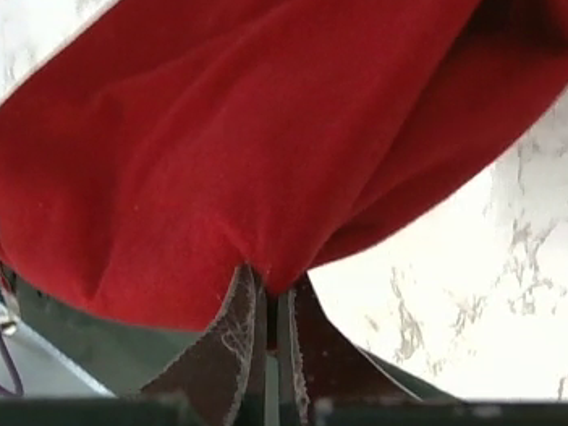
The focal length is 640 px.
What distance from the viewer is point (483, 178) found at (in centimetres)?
28.0

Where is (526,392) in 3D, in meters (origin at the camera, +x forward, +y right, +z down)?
(0.289, 0.111, 0.081)

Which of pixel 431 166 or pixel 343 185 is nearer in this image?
pixel 343 185

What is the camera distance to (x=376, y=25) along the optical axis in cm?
19.7

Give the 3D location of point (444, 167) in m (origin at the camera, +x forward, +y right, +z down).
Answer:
(0.197, 0.050, -0.014)

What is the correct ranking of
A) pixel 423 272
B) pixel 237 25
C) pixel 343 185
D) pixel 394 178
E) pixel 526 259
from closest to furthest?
pixel 343 185
pixel 394 178
pixel 237 25
pixel 526 259
pixel 423 272

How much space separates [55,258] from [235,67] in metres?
0.086

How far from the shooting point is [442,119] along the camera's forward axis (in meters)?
0.199

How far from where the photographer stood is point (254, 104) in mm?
189

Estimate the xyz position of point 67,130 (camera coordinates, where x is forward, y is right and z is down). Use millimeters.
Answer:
(228, -79, -30)

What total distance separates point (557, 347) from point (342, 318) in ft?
0.372

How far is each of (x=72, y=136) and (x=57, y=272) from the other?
0.051 m

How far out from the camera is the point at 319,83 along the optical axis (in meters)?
0.182

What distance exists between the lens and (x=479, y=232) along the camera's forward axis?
0.286m

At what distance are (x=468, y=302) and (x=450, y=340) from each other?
2.3cm

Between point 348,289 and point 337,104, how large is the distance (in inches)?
7.31

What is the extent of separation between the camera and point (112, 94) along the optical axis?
0.236 m

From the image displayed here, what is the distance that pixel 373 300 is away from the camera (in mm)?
333

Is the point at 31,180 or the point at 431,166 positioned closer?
the point at 431,166

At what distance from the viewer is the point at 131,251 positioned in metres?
0.184

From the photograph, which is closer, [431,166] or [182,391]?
[182,391]

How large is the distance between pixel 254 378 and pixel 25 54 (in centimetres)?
47.6

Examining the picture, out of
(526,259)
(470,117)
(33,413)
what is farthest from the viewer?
(526,259)
